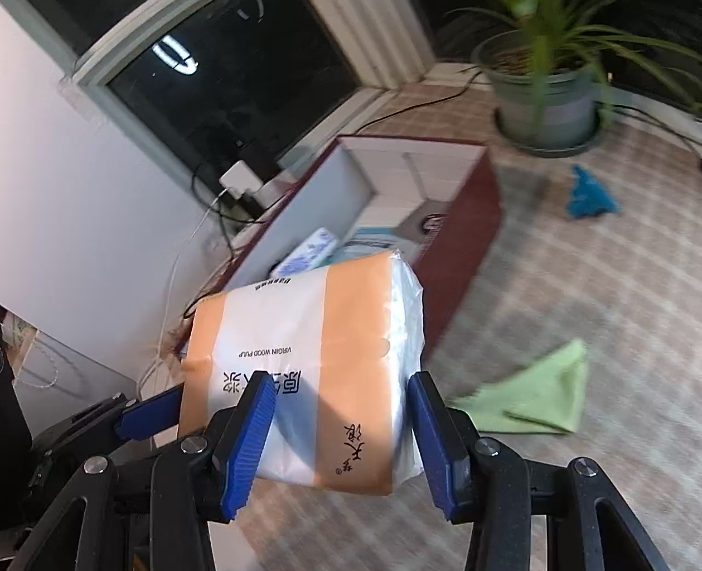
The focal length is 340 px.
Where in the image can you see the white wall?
(4,125)

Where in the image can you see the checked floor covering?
(644,293)

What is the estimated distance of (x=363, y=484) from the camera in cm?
9.6

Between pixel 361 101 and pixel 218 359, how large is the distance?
1.895ft

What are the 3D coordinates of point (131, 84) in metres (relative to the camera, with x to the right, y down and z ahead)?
(-0.302, -0.282, 0.345)

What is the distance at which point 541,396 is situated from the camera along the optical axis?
0.729ft

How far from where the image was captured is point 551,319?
0.256m

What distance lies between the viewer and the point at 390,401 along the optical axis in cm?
10.2

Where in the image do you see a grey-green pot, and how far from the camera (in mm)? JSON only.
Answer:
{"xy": [551, 98], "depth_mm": 270}

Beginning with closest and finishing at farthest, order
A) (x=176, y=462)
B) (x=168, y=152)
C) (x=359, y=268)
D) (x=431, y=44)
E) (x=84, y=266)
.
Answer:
(x=176, y=462)
(x=359, y=268)
(x=84, y=266)
(x=168, y=152)
(x=431, y=44)

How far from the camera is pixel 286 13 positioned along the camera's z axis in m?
0.432

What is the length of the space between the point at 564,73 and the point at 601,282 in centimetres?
20.0

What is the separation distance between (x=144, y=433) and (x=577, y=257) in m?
0.356

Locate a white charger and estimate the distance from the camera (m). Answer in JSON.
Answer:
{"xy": [238, 178], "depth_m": 0.470}

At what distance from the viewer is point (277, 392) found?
0.387 feet

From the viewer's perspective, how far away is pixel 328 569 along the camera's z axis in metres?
0.221

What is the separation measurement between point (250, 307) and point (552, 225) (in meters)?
0.299

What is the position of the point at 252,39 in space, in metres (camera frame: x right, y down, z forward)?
(-0.151, -0.389, 0.424)

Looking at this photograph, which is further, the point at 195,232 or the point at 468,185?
the point at 195,232

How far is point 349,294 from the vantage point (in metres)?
0.121

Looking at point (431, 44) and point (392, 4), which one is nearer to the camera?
point (392, 4)
